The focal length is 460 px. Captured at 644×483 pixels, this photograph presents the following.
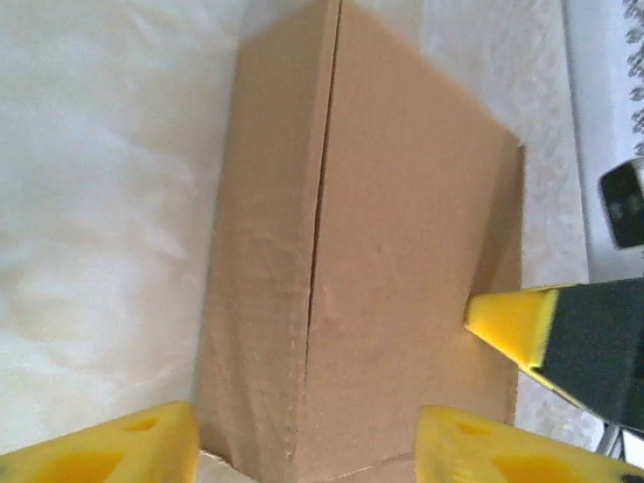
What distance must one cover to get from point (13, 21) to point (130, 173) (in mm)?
50

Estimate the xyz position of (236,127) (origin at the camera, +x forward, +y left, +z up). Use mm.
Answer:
(169, 32, 42)

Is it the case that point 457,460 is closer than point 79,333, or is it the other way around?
point 457,460

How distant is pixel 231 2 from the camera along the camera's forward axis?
0.178m

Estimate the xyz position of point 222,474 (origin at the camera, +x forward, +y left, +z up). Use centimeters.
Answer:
(15.3, 3.4, -8.0)

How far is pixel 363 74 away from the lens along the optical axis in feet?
0.510

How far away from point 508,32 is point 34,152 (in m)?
0.359

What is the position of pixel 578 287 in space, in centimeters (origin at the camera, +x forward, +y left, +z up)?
(18.1, -10.0, -1.8)

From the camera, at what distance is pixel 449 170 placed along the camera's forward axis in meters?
0.199

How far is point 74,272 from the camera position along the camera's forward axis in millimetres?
133

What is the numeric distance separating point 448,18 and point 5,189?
0.911 ft

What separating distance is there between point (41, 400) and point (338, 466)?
9.1cm

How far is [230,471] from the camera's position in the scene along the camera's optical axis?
5.94 inches

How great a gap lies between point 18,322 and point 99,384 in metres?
0.030

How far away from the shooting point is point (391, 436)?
0.541ft

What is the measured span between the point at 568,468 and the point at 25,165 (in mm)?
144

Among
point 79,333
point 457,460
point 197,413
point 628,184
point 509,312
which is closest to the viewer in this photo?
point 457,460

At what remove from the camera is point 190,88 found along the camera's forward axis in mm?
164

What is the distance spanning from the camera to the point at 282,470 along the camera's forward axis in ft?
0.418

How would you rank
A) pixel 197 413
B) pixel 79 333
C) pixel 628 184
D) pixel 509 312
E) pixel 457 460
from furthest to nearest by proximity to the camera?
pixel 628 184 > pixel 509 312 > pixel 197 413 > pixel 79 333 > pixel 457 460

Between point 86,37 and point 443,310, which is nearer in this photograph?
point 86,37

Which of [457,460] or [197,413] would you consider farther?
[197,413]

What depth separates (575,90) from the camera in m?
0.543
